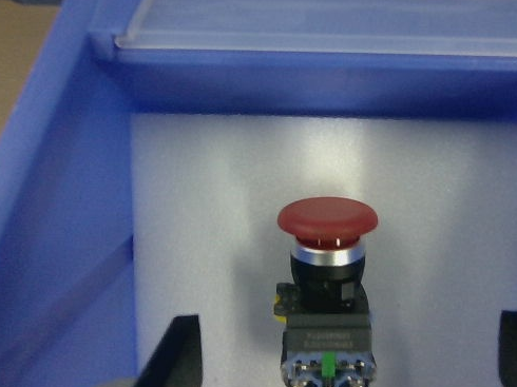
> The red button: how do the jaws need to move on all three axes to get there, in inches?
left by 0.2; up by 1.1; forward by 0.9
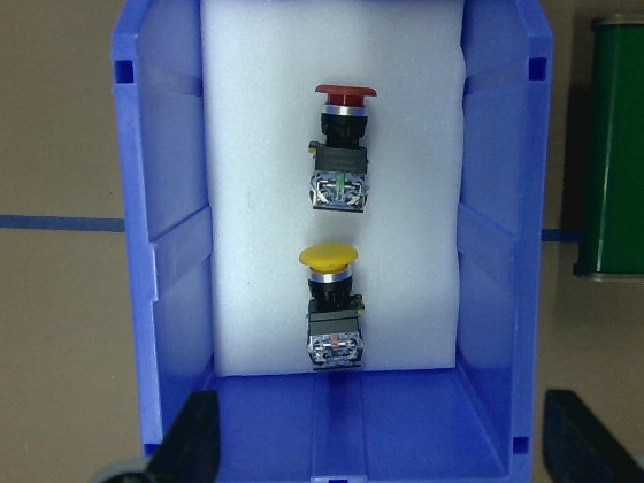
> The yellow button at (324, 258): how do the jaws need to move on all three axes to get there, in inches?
left by 1.1; up by 0.2; forward by 7.4
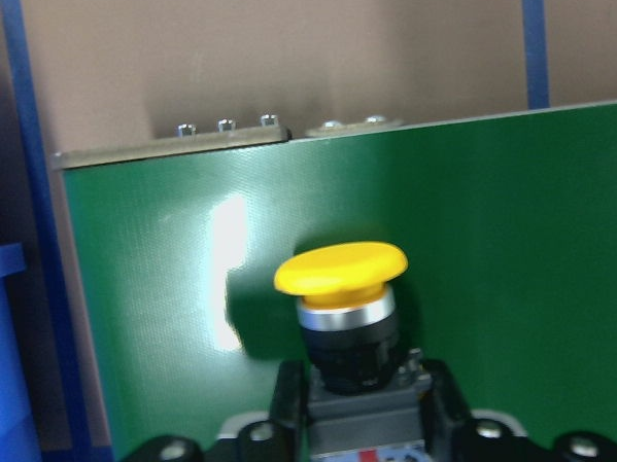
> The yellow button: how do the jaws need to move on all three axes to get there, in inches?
left by 0.4; up by 1.7; back by 0.7
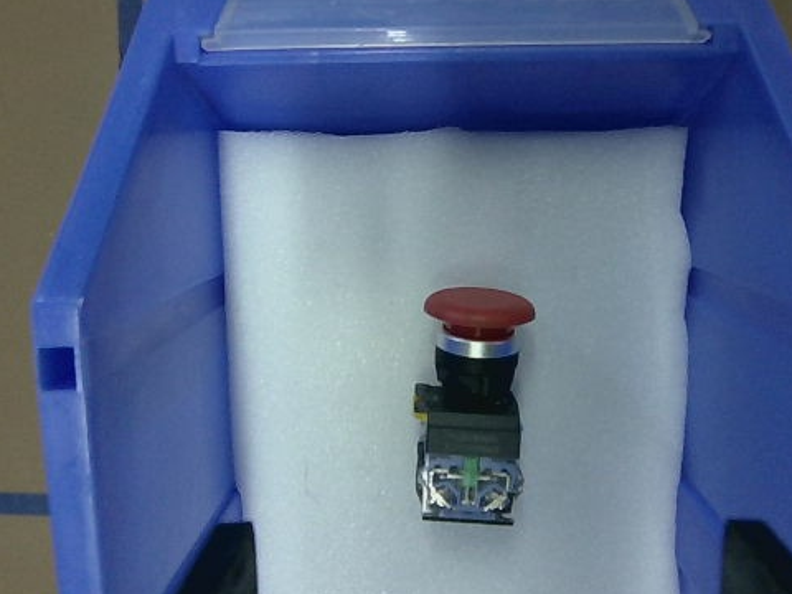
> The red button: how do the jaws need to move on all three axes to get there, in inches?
left by 0.0; up by 1.2; forward by 3.8
